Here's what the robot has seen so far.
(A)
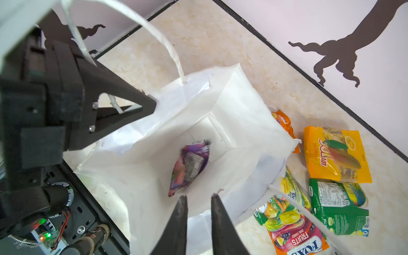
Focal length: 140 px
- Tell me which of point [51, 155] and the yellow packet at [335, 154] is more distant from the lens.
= yellow packet at [335, 154]
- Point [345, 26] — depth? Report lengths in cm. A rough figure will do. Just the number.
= 40
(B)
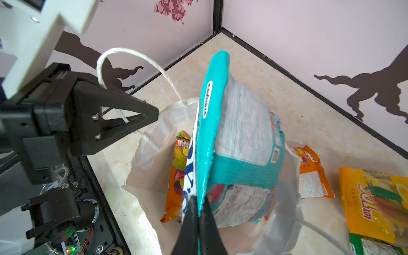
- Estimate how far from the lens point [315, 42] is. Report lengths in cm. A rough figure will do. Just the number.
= 45
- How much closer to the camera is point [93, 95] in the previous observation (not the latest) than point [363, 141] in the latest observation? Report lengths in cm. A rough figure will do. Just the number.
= 32
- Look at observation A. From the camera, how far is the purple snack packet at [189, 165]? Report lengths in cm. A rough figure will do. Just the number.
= 37
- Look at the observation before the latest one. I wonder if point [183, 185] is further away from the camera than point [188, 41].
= no
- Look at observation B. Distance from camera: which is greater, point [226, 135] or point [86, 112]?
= point [86, 112]
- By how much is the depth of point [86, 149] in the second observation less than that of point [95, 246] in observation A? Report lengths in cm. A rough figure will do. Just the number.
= 14
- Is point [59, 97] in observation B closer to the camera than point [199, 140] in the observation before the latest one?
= yes
